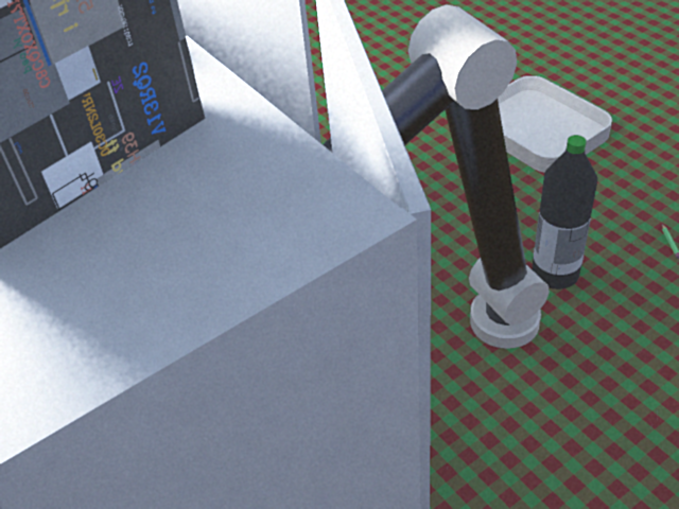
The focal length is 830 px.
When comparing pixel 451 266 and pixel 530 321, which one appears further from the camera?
pixel 451 266

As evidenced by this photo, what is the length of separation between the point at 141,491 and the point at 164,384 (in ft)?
0.29

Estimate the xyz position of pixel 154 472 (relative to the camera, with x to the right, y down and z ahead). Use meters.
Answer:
(-0.112, 0.132, 0.502)

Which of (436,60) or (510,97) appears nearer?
(436,60)

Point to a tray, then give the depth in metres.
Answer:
(547, 121), 1.871 metres

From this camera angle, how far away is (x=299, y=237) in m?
0.52

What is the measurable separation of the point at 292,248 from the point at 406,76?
1.796 ft

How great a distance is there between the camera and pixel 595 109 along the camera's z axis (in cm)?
183.8

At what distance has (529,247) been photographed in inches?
63.17

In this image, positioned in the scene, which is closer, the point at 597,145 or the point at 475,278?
the point at 475,278

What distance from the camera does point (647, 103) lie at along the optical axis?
189.5 cm

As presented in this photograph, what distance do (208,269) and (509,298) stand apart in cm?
92.0

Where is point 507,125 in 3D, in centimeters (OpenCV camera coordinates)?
(38.1, -29.2, 187.2)

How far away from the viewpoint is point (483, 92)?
1.01 m

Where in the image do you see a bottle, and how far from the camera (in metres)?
(564, 216), 1.397 metres

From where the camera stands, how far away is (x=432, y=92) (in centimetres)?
99.5

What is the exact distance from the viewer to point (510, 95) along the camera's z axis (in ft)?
6.38

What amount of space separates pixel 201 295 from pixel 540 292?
97.9cm

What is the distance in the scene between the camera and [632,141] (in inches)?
71.03
